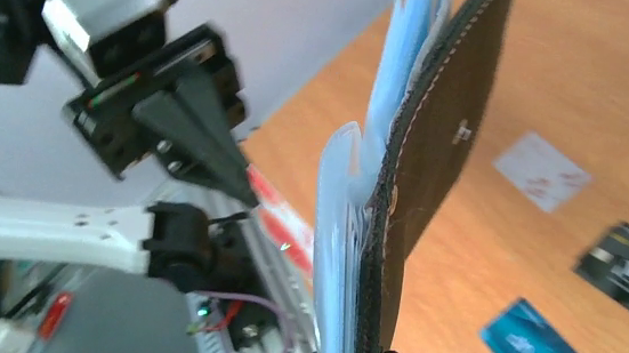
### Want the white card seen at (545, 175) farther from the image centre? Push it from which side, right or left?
Left.

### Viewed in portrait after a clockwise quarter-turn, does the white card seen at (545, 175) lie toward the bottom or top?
Bottom.

